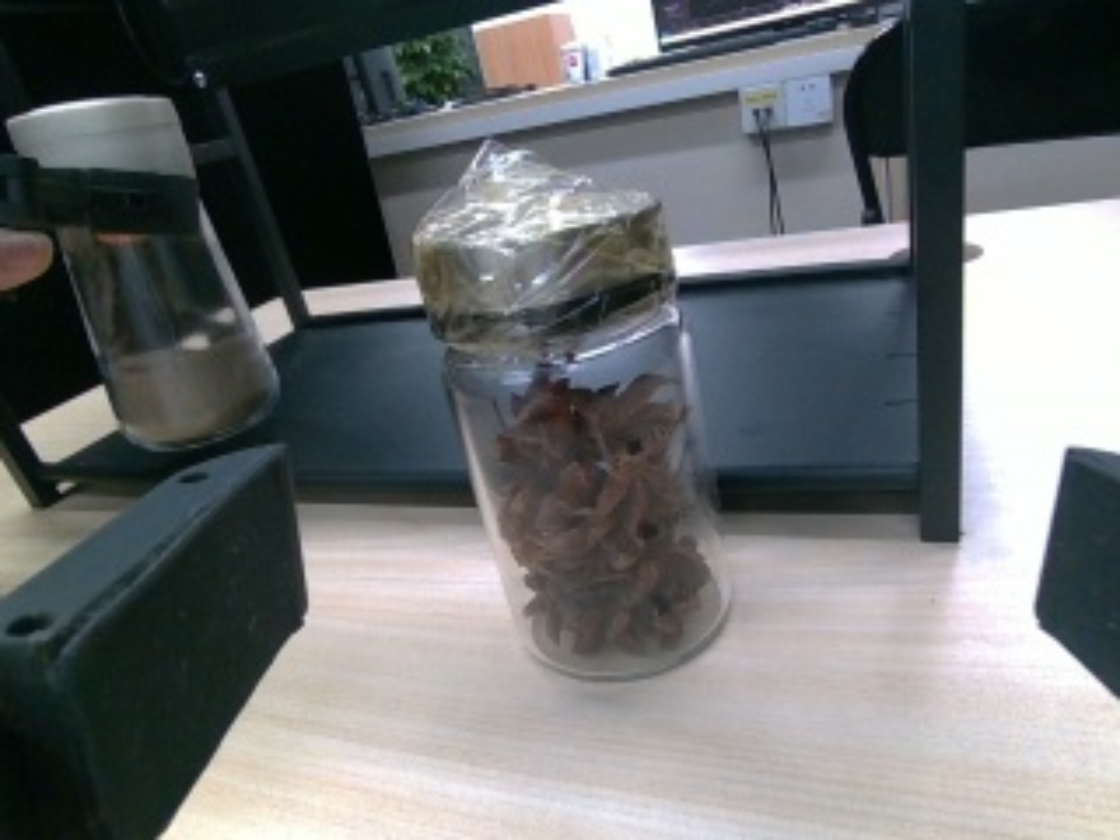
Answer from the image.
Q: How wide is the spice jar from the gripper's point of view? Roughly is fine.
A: That'd be about 6 centimetres.
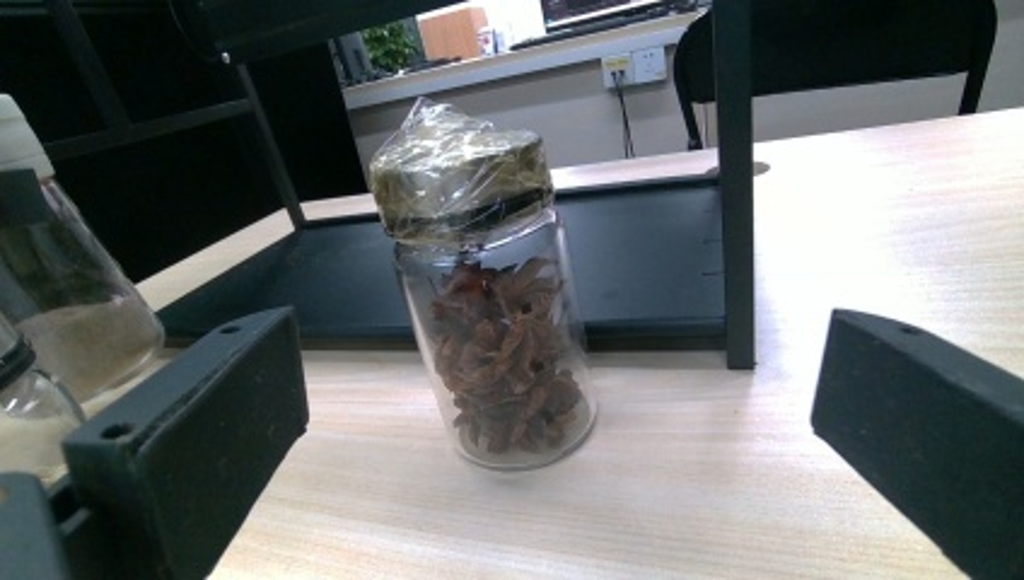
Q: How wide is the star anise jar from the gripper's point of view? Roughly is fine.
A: That'd be about 6 centimetres.
